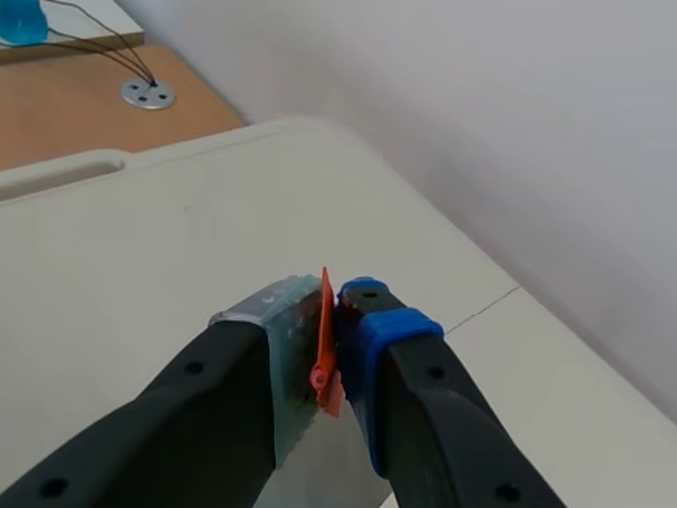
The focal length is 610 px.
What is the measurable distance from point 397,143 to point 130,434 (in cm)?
70.6

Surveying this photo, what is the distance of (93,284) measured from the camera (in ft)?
1.359

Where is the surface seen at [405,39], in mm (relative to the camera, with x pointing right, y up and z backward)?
(76, 241, -691)

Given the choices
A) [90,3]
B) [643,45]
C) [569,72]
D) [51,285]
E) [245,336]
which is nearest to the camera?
[245,336]

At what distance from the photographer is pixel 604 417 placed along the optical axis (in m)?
0.440

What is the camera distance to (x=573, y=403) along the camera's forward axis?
0.441 meters

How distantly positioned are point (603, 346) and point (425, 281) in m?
0.276

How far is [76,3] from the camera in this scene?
1022mm

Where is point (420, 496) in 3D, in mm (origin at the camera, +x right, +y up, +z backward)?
(11, -33, -79)

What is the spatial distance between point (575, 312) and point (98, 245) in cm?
48.4

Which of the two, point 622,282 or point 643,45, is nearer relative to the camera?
point 643,45

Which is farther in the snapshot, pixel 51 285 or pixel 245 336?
pixel 51 285

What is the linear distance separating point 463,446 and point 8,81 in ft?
3.149

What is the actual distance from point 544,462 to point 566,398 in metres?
0.063

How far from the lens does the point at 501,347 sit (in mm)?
462

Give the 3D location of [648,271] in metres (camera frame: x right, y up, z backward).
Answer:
(0.306, -0.017, -0.573)

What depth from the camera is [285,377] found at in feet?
0.363

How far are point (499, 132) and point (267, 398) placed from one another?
0.592m

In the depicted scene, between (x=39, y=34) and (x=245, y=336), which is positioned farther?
(x=39, y=34)

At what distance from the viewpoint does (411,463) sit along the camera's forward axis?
0.277 feet

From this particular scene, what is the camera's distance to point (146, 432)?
0.241 ft

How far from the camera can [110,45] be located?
38.91 inches

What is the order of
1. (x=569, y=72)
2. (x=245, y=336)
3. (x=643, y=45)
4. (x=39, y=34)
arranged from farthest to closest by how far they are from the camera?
(x=39, y=34) → (x=569, y=72) → (x=643, y=45) → (x=245, y=336)
